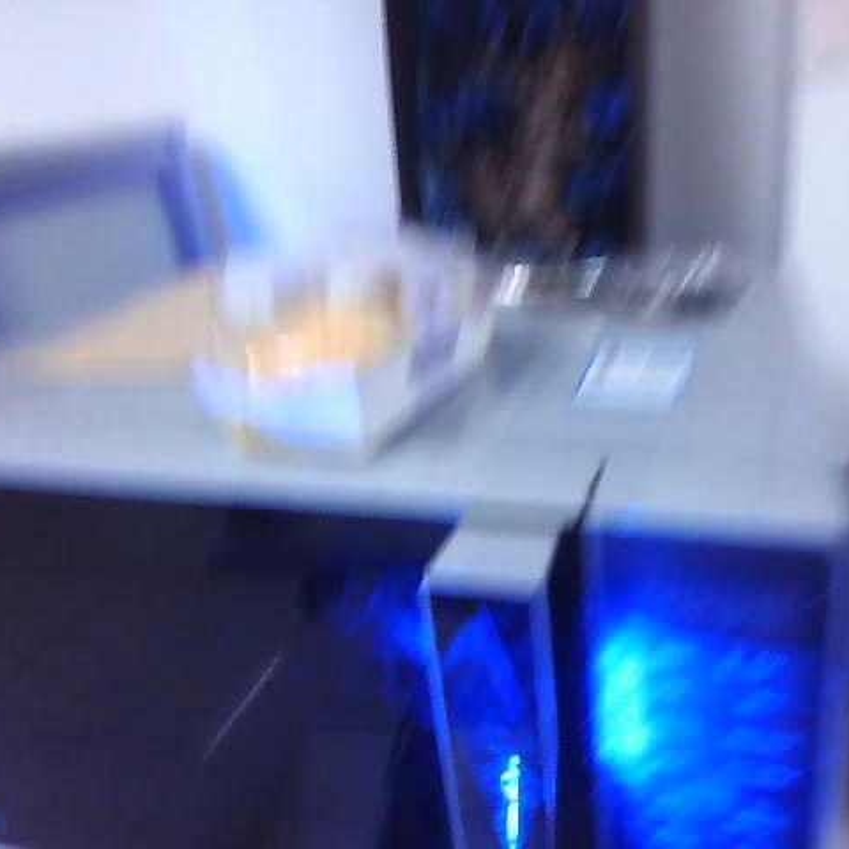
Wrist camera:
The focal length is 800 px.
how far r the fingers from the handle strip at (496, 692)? 15.8 cm
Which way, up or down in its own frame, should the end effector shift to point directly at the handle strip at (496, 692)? down
